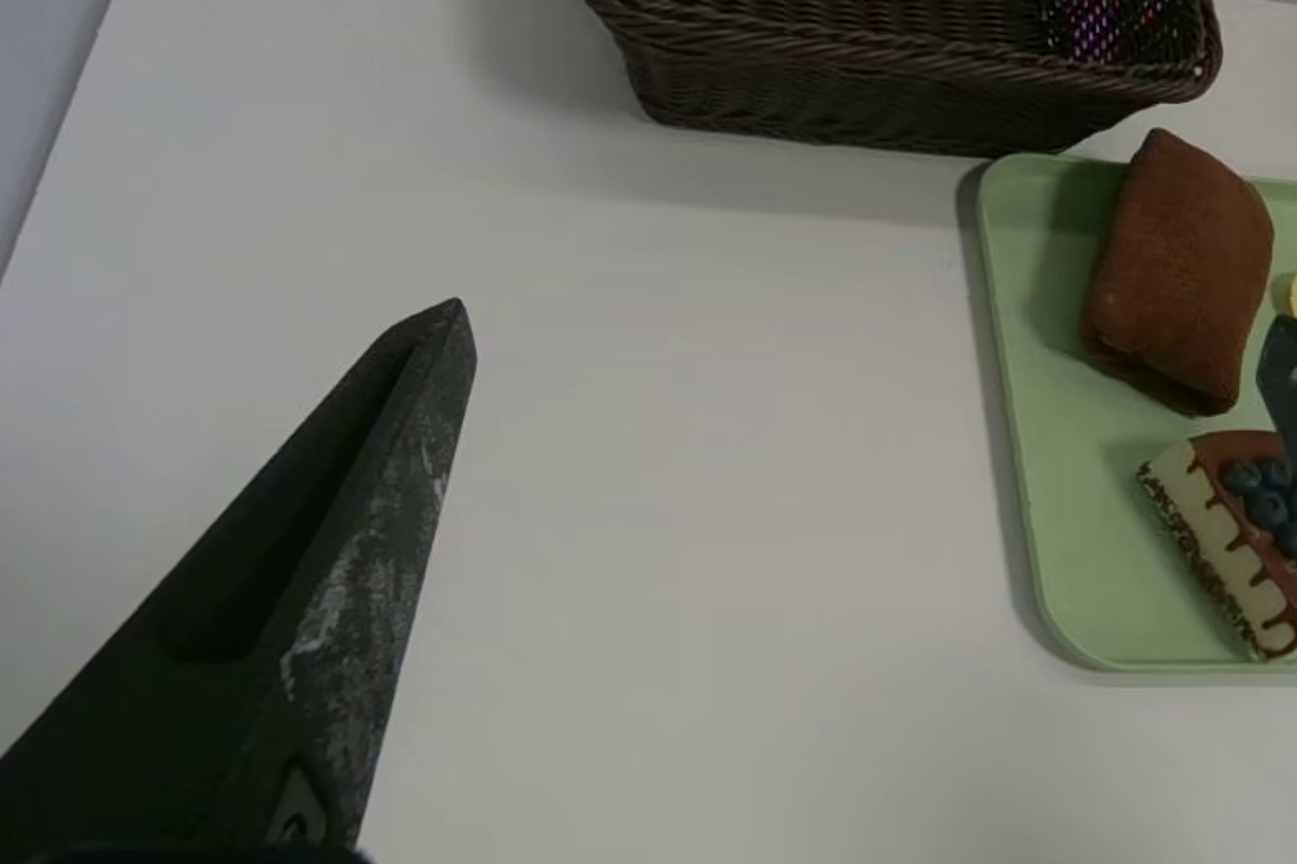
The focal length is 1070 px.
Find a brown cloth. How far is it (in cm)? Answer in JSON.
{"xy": [1175, 291], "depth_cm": 46.4}
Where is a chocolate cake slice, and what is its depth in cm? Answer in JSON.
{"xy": [1220, 483], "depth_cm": 42.9}
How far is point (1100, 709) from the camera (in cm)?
42.2
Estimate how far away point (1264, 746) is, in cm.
42.7
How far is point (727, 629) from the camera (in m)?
0.411
